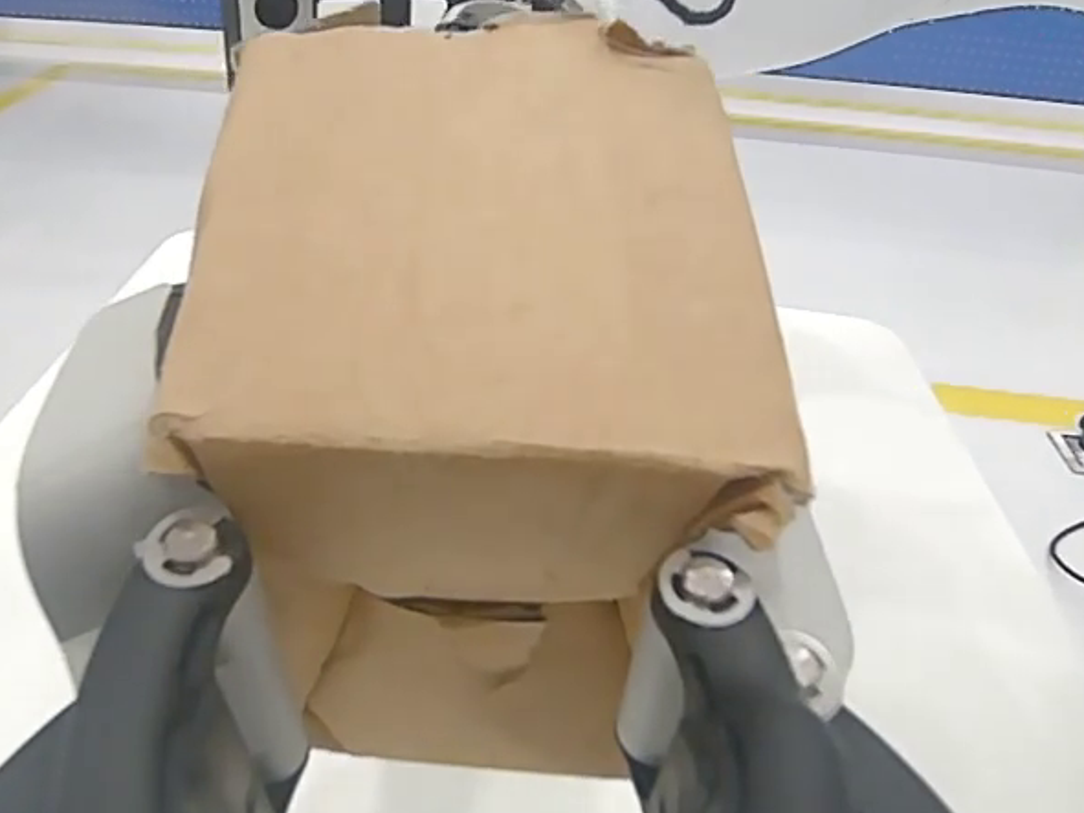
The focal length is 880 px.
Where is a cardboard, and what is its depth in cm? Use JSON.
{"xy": [481, 358], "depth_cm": 9.2}
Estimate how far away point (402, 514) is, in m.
0.10
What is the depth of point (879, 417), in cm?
59.2
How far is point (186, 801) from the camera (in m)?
0.07
